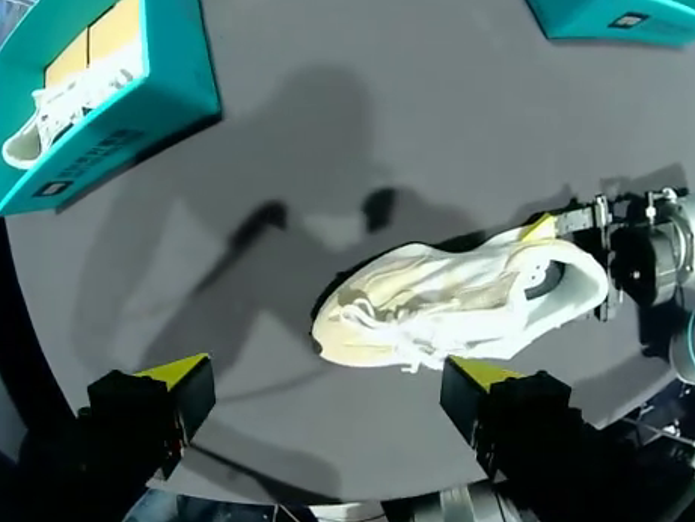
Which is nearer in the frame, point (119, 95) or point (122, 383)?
point (122, 383)

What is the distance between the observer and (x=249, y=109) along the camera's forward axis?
0.32 metres

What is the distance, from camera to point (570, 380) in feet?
1.16

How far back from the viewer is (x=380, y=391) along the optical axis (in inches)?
14.77

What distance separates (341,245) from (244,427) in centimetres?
30.9

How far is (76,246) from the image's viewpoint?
37.9 cm

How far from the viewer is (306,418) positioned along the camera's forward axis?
1.294 ft

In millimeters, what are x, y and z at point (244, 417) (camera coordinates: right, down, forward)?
(-146, 226, 405)

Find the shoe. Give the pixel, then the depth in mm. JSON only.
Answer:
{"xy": [459, 300], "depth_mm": 249}

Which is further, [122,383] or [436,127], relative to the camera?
[436,127]

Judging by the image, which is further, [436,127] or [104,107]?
[436,127]

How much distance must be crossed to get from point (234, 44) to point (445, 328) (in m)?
0.38

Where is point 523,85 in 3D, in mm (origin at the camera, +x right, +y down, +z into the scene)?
(202, -197, 282)

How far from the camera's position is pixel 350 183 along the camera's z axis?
0.33 metres

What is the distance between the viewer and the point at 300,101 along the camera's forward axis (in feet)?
1.02

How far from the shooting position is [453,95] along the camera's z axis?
295 mm

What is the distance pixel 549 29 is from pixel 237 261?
0.47 metres

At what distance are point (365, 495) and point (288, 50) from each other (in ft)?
2.11
